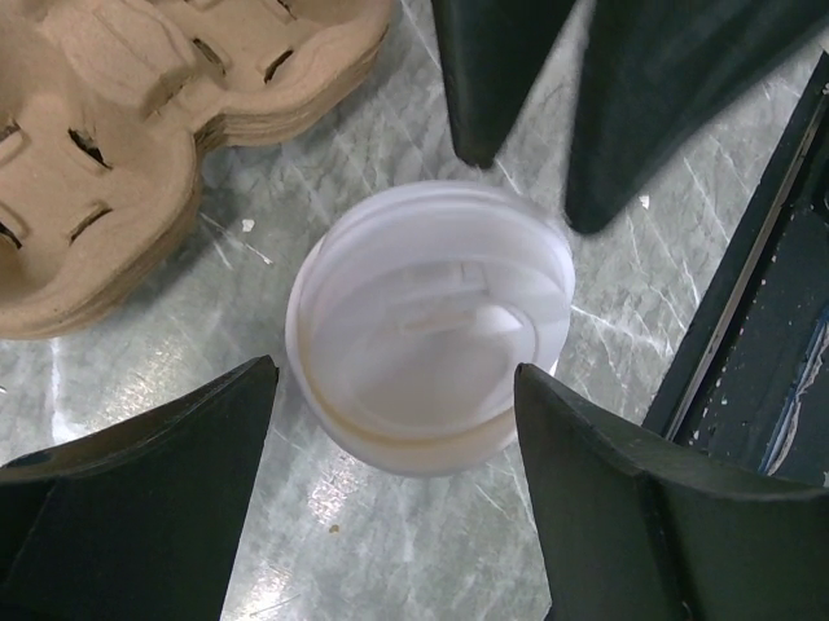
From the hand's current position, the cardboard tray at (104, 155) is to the left.
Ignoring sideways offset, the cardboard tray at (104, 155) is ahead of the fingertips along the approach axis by 0.094 m.
